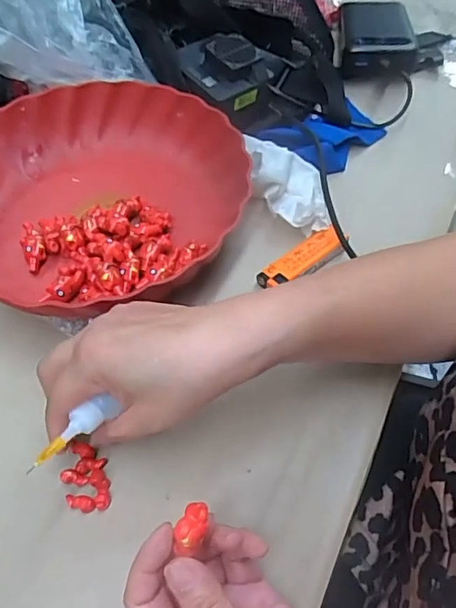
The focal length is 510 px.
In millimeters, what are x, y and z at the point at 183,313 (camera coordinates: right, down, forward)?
(-25, 7, 281)

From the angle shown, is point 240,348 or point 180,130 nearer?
point 240,348

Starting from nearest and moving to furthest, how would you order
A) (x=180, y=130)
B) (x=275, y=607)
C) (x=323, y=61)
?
(x=275, y=607) < (x=180, y=130) < (x=323, y=61)

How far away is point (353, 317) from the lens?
28.9cm

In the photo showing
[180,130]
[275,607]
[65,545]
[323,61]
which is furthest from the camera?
[323,61]

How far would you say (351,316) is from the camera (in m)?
0.29

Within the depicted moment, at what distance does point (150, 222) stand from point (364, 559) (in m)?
0.31

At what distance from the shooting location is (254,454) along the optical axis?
0.31m

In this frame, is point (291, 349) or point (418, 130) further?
point (418, 130)

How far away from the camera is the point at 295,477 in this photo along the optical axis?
306 millimetres

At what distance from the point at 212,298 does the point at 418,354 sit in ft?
0.49

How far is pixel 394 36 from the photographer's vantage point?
1.819ft

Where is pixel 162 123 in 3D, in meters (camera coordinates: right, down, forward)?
(-0.060, -0.160, 0.485)

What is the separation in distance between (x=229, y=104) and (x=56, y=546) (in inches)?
15.38

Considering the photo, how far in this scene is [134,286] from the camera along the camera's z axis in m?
0.39

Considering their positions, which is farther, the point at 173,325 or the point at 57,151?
the point at 57,151

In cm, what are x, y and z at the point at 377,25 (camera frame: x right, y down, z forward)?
(16.7, -30.7, 61.9)

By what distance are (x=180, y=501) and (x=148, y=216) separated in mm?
231

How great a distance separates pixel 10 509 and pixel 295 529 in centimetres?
17.2

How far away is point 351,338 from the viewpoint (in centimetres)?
29.6

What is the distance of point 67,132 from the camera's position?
0.49 meters

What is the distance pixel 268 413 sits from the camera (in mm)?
326

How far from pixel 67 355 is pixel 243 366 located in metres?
0.10
